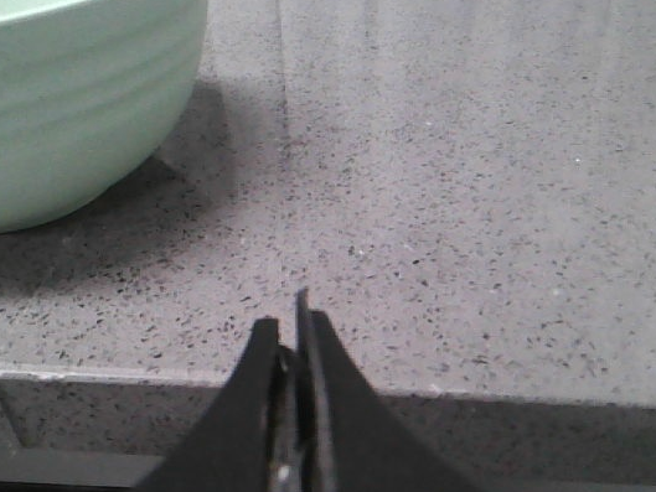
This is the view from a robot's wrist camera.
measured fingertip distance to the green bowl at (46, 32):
4.5 inches
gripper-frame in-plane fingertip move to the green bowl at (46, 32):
2.7 inches left and 2.1 inches up
